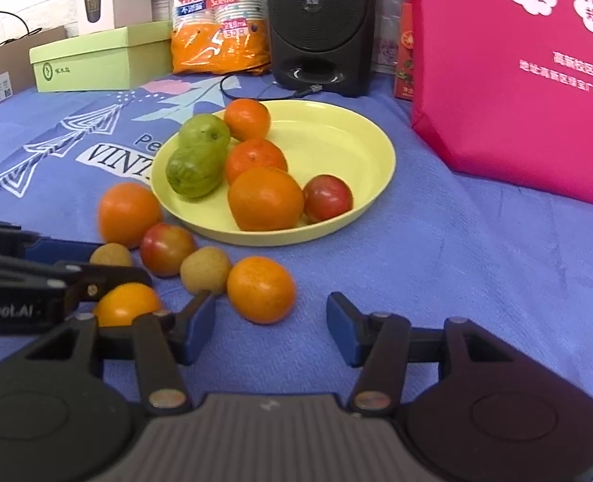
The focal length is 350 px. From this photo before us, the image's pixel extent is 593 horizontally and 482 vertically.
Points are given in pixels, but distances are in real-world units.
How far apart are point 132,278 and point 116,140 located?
0.213 meters

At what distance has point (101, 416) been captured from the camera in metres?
0.047

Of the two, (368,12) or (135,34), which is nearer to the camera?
(368,12)

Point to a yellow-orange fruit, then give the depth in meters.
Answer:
[127,305], 0.136 meters

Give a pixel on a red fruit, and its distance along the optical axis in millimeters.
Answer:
(167, 249), 177 millimeters

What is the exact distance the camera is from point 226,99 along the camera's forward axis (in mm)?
367

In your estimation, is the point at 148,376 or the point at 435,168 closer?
the point at 148,376

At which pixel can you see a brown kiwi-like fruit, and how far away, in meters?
[111,256], 0.170 meters

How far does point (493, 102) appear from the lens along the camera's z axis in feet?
0.747

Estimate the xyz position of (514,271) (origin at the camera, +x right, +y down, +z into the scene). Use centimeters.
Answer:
(13.5, 2.1, 18.6)

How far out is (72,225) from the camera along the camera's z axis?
217mm

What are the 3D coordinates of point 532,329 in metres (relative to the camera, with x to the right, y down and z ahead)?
(0.130, 0.051, 0.156)

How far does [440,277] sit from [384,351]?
0.125 meters

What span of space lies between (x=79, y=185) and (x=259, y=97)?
0.723ft

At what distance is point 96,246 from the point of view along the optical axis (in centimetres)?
18.0

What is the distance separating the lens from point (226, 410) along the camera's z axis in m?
0.055

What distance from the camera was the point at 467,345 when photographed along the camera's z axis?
83 mm

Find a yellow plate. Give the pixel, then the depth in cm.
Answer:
(341,133), 29.8 cm

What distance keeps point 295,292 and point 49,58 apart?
596mm

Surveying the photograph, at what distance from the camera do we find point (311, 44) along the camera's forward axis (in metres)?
0.346
